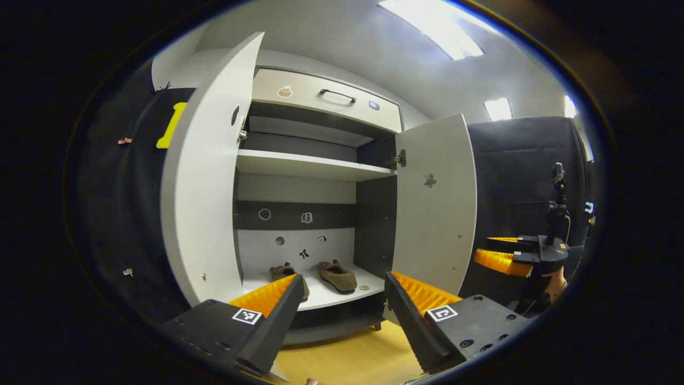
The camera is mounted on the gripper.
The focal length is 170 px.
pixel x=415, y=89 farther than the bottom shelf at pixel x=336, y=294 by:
126.0 centimetres.
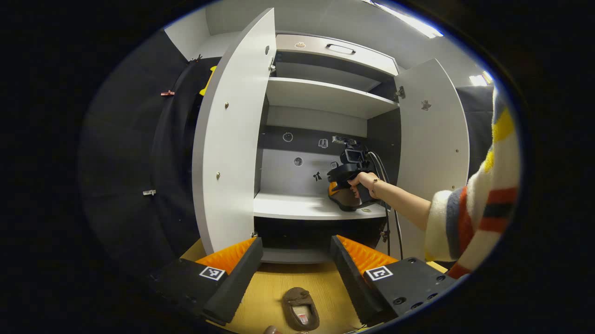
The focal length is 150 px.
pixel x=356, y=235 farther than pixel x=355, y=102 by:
10.0 centimetres.
